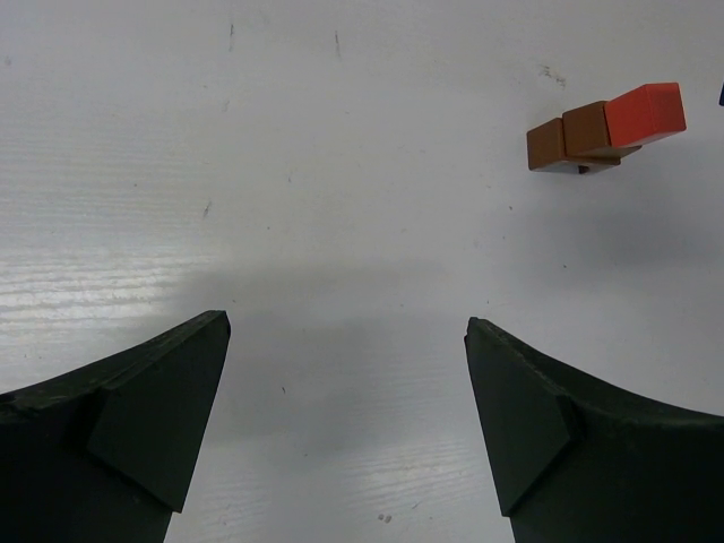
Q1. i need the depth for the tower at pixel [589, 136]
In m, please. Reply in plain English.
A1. Estimated at 0.287 m.

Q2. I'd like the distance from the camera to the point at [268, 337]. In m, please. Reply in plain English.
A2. The point at [268, 337] sits about 0.252 m away.

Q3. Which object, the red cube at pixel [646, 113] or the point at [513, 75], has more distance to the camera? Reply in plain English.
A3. Probably the point at [513, 75].

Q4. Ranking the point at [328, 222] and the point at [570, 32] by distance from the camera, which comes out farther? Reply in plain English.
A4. The point at [570, 32] is the farther one.

